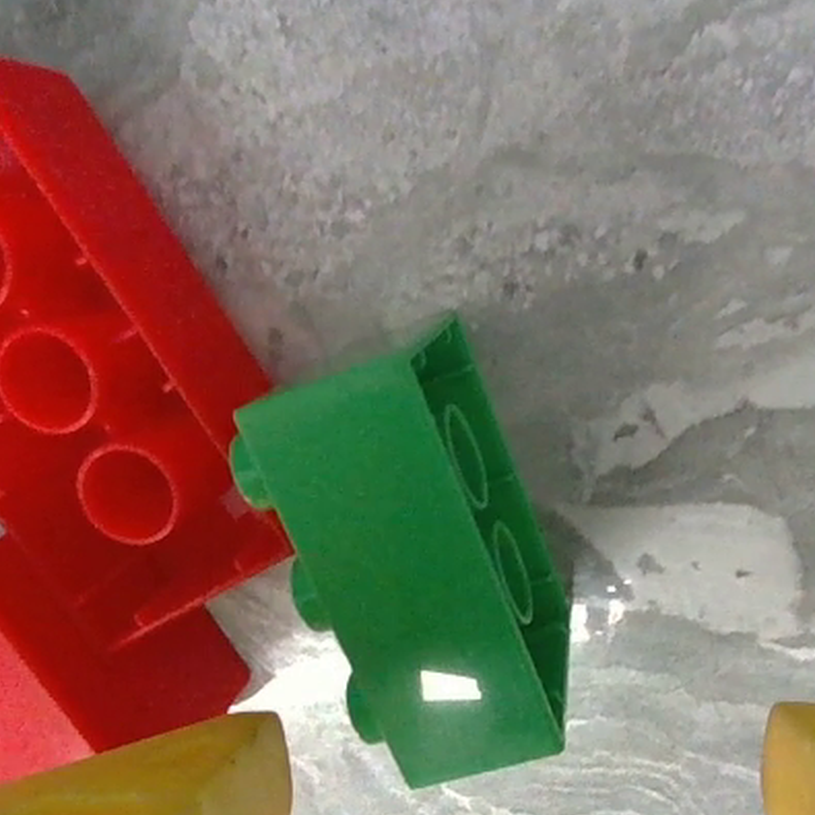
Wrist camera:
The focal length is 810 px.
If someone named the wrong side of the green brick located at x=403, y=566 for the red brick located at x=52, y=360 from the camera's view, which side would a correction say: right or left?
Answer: left
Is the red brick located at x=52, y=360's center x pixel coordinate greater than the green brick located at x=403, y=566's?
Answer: no
